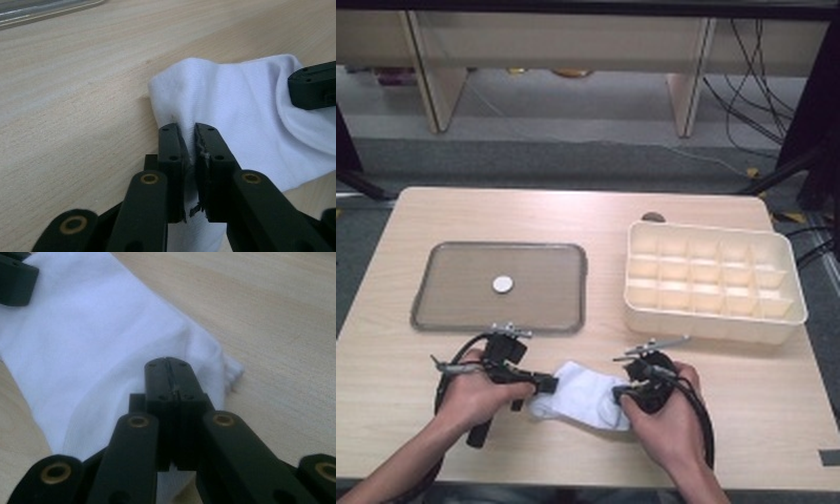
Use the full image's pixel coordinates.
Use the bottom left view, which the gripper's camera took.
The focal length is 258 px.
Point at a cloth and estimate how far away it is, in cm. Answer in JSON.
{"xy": [87, 345], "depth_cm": 11.2}
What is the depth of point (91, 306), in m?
0.117
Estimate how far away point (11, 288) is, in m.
0.131
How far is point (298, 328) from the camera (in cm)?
11.8
